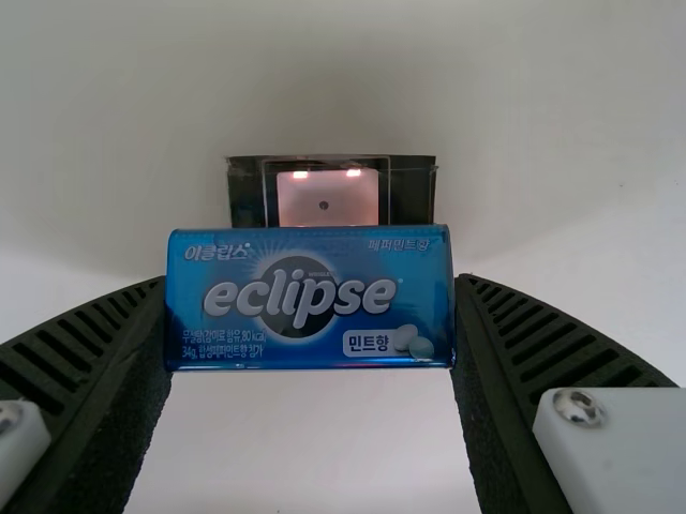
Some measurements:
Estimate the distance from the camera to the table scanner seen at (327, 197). 0.137 metres
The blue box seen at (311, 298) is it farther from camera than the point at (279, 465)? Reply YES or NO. NO
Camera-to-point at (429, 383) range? 0.162 metres
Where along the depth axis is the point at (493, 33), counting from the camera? 0.129 metres
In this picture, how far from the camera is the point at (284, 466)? 0.167 metres
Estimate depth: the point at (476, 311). 0.101 metres
